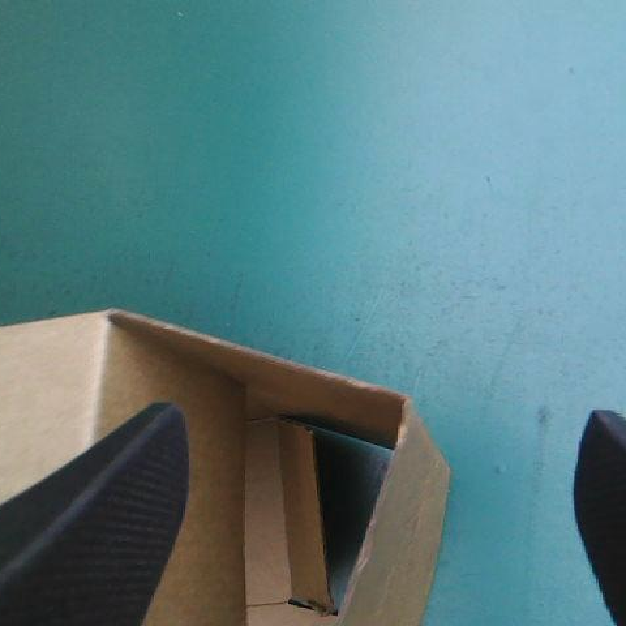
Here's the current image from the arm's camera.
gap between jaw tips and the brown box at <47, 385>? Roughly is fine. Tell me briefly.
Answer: 5 in away.
